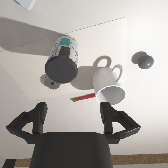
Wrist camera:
**what is distance of the ball located at (145,62) to the camera
Measure in mm.**
314 mm or so.

**How far is the spot at (151,11) from where the picture was taken in mm?**
268 mm.

**Give the depth of the can located at (63,61) relative to the camera. Measure in mm.**
It's about 201 mm away.

**what depth is the mug located at (107,80) at
Measure in mm.**
309 mm from the camera.

**what depth is the gear located at (51,84) at
Measure in mm.**
Somewhere near 374 mm.

**How far do you reckon the can located at (63,61) is from the spot at (11,6) in mm?**
Approximately 191 mm.

**Could you estimate how far the spot at (153,122) is from the camera in mm?**
Roughly 585 mm from the viewpoint.

